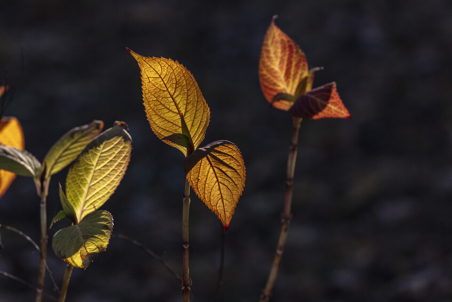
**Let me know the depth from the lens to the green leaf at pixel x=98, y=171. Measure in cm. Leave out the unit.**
60.6

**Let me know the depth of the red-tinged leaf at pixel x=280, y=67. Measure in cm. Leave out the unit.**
68.9

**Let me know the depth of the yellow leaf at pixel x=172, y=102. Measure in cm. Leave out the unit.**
56.5

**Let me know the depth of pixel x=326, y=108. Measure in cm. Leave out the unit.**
62.2

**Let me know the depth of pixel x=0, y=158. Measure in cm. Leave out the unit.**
61.5

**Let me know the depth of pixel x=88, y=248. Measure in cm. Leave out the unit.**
54.6

